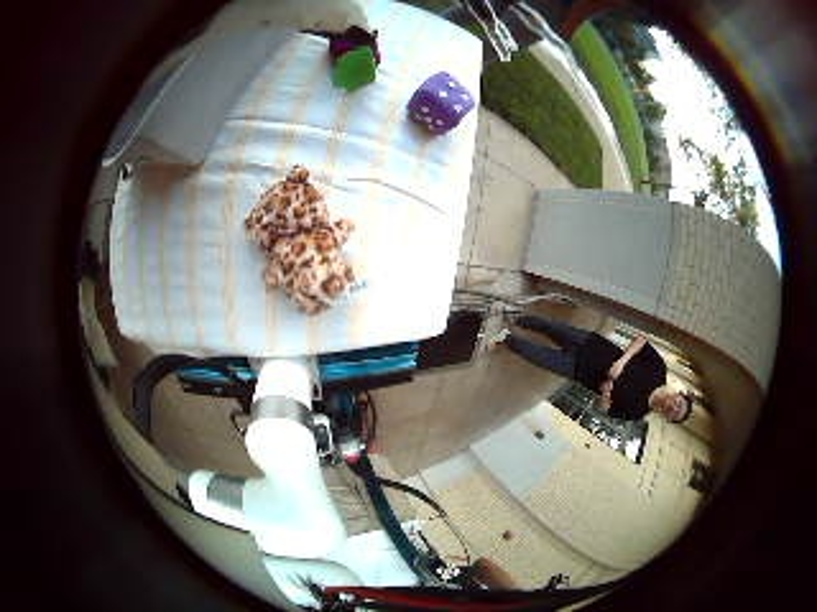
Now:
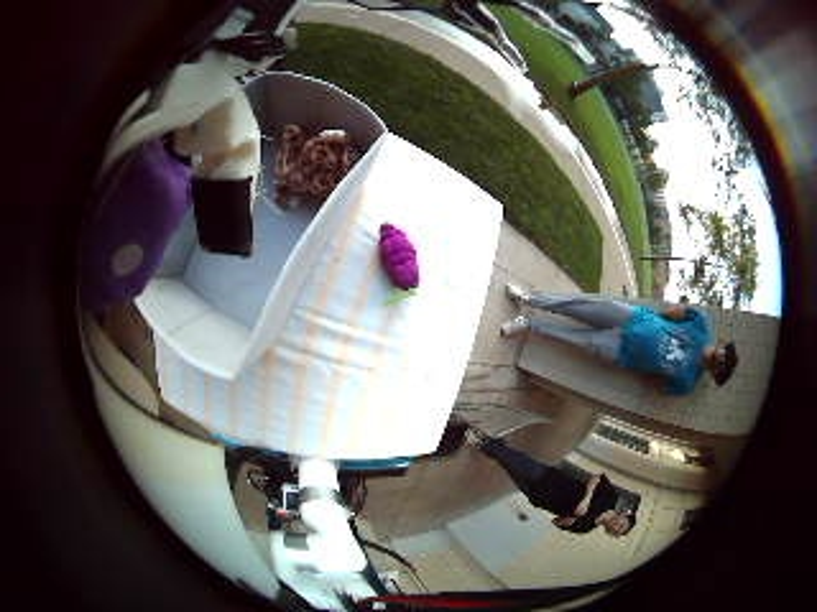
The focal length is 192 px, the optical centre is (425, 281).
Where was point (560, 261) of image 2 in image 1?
[559, 162]
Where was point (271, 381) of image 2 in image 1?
[197, 225]
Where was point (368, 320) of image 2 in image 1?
[317, 115]
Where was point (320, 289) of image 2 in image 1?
[258, 93]
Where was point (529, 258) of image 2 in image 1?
[528, 156]
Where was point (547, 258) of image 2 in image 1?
[546, 159]
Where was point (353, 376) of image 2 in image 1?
hidden
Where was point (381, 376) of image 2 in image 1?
[341, 190]
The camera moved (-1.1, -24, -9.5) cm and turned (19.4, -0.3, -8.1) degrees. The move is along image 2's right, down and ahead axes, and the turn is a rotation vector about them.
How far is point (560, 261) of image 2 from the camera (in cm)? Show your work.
Same point in image 1: (559, 162)
Lens distortion: too large to triangulate
Depth: about 193.5 cm
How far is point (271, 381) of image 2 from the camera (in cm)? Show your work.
Same point in image 1: (197, 225)
Lens distortion: too large to triangulate
Depth: about 25.8 cm
